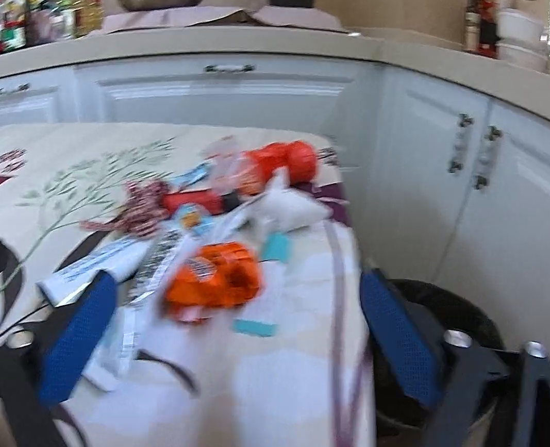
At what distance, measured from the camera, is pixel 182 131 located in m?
0.492

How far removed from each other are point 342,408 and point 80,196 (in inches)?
12.27

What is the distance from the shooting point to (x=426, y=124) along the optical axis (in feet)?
2.073

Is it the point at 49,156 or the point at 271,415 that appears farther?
the point at 49,156

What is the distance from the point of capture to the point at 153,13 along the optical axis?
0.707 metres

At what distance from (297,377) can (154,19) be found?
0.890 metres

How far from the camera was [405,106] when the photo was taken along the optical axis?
0.698m

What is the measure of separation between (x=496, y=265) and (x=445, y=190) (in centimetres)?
20.0

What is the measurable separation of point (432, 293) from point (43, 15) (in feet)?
3.633

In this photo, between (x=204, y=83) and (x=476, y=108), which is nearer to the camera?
(x=476, y=108)

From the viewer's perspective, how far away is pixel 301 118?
79.9 centimetres

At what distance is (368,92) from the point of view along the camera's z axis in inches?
31.29

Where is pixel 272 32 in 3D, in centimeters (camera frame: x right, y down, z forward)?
(0.5, -44.0, 64.6)

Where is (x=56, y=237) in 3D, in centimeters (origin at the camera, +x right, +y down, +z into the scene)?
(-18.9, 1.8, 23.1)

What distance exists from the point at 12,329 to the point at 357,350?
0.710 ft

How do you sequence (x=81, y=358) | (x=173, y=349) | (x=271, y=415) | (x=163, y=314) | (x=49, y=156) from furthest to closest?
(x=49, y=156)
(x=163, y=314)
(x=173, y=349)
(x=271, y=415)
(x=81, y=358)

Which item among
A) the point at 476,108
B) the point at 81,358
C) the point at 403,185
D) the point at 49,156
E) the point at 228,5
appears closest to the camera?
the point at 81,358

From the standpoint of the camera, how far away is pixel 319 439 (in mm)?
127

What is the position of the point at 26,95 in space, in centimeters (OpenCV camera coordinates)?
(-63.4, -31.3, 58.0)

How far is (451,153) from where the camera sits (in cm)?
57.0

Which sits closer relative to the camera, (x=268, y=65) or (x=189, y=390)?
(x=189, y=390)

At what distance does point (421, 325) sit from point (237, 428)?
0.337 ft

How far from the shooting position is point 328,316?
0.641 ft
